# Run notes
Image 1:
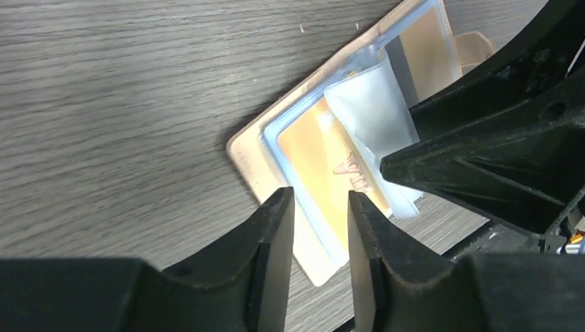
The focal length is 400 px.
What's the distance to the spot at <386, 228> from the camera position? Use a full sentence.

By my estimate, the spot at <386, 228> is 10.0 centimetres from the camera.

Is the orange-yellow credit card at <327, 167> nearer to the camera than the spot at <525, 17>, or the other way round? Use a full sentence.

Checking the spot at <525, 17> against the orange-yellow credit card at <327, 167>, the one with less depth is the orange-yellow credit card at <327, 167>.

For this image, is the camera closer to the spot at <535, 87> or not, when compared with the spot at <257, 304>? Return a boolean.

false

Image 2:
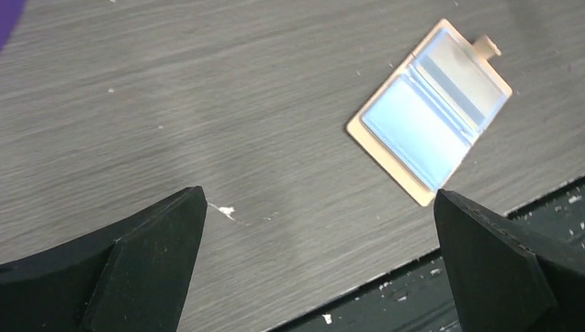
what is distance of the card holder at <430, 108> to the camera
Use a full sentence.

The range from the camera to the card holder at <430, 108> is 35.8 centimetres.

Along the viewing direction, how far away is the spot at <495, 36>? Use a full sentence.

The spot at <495, 36> is at a depth of 38.8 centimetres.

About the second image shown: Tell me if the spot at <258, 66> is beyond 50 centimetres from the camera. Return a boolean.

false

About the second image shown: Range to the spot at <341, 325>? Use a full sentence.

The range from the camera to the spot at <341, 325> is 33.0 centimetres.

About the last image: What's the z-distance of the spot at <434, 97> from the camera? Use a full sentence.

The spot at <434, 97> sits 36.0 centimetres from the camera.

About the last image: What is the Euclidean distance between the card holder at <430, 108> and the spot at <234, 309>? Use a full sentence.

The real-world distance between the card holder at <430, 108> and the spot at <234, 309> is approximately 24.1 centimetres.

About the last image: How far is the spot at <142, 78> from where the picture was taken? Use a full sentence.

The spot at <142, 78> sits 31.8 centimetres from the camera.

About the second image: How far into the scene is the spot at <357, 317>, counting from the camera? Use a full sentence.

The distance between the lens and the spot at <357, 317> is 33.4 centimetres.

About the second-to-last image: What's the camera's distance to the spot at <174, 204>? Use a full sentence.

From the lens, the spot at <174, 204> is about 16.5 centimetres away.

